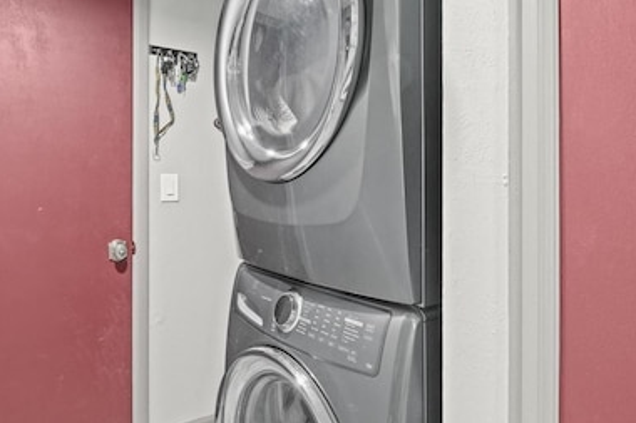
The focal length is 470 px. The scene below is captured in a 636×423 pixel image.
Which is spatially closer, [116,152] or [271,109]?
[271,109]

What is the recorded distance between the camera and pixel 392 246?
808mm

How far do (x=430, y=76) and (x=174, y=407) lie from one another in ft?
6.68

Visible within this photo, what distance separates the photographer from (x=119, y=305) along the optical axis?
208 centimetres

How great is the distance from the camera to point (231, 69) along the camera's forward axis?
1155mm

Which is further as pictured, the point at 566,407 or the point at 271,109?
the point at 271,109

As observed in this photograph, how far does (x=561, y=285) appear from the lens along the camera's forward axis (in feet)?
2.07

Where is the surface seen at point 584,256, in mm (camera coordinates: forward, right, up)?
(607, 347, -58)

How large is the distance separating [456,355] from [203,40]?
6.48 ft

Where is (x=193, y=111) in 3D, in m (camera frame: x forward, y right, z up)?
(2.21, -0.58, 0.47)

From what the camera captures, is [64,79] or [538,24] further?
[64,79]

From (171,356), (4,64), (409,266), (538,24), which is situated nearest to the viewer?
(538,24)

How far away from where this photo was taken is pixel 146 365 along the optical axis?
2.16 m

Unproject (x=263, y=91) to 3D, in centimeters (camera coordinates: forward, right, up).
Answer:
(110, -13, 28)

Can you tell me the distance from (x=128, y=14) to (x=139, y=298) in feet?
4.05

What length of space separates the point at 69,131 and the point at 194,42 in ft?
2.27

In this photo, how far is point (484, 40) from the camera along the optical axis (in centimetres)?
65

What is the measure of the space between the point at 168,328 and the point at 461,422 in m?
1.75

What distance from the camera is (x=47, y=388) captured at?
194cm

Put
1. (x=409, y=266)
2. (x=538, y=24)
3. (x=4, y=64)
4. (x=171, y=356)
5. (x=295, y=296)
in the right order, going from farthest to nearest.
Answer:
(x=171, y=356) → (x=4, y=64) → (x=295, y=296) → (x=409, y=266) → (x=538, y=24)

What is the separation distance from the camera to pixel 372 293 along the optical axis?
33.9 inches

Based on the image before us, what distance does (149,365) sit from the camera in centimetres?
218

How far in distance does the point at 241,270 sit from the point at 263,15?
64 centimetres
